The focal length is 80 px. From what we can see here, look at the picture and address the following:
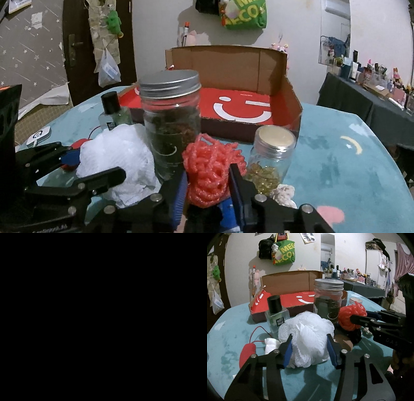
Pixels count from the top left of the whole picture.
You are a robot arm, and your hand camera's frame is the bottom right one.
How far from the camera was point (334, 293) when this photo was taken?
12.5cm

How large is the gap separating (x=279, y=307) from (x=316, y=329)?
0.251 feet

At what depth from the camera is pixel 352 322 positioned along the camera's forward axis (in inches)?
5.55

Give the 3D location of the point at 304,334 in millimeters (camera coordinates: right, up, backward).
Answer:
(-7, -23, -98)

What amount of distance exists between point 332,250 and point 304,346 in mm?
1621

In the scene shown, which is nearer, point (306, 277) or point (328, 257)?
point (306, 277)

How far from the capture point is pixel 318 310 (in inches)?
5.89

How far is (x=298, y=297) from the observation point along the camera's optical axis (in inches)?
15.85

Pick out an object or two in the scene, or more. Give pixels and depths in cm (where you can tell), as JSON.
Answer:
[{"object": "white mesh bath pouf", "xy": [307, 336]}, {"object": "black cap", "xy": [274, 304], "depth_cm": 12.6}, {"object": "tall lidded glass jar", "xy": [328, 298]}]

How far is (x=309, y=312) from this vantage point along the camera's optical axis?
123 millimetres

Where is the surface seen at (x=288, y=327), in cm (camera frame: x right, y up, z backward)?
(-3.3, -1.9, -11.8)

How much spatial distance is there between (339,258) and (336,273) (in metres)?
0.416

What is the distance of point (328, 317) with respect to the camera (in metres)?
0.149

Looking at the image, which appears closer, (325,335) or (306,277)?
(325,335)

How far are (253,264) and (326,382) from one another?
1.438 meters

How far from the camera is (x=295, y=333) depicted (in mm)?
104

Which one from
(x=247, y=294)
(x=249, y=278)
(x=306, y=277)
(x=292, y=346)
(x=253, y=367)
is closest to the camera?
(x=253, y=367)

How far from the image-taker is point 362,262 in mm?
1321
